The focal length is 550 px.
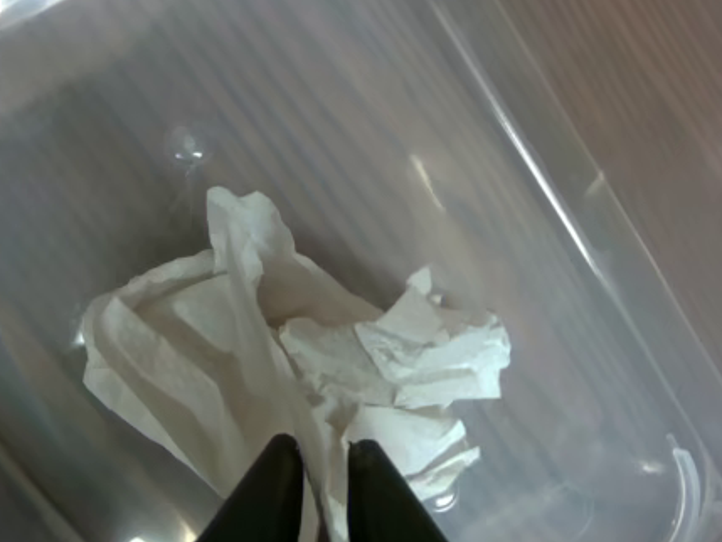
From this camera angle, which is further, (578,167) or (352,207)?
(578,167)

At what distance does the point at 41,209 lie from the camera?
0.134 metres

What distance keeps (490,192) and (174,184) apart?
9.4 centimetres

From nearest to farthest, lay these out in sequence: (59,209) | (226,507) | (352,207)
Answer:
1. (226,507)
2. (59,209)
3. (352,207)

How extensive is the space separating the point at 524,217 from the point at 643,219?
4.7 centimetres

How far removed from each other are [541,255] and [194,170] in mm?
109

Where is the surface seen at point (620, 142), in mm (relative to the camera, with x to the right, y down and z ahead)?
(86, -43, 187)

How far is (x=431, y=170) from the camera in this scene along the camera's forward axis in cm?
16.6

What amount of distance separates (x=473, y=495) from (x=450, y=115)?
0.117 metres

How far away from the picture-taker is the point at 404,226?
164 mm

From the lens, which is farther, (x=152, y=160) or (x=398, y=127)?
(x=398, y=127)

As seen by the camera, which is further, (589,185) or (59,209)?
(589,185)

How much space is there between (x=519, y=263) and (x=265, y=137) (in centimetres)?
8.7

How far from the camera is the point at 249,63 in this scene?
0.490 feet

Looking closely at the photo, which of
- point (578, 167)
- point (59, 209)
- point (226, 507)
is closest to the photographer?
point (226, 507)

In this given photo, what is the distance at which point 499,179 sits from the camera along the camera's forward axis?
0.566 ft

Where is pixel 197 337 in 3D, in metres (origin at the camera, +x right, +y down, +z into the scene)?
(-0.040, 0.016, 0.130)

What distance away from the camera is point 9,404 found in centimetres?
13.3

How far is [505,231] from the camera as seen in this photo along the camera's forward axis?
174 mm

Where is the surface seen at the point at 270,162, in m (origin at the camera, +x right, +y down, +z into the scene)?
(-0.026, -0.030, 0.152)

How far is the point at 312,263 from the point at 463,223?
52mm

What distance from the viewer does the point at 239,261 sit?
133 mm

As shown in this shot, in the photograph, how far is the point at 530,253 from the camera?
176 mm
